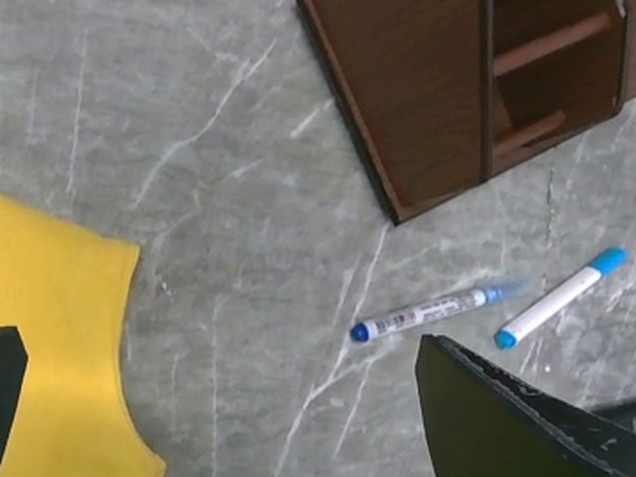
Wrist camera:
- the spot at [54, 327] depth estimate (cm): 30
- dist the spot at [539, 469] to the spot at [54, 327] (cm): 26
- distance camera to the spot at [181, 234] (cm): 37
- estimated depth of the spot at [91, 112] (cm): 36
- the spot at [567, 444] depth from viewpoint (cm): 9
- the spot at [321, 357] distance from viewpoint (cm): 40
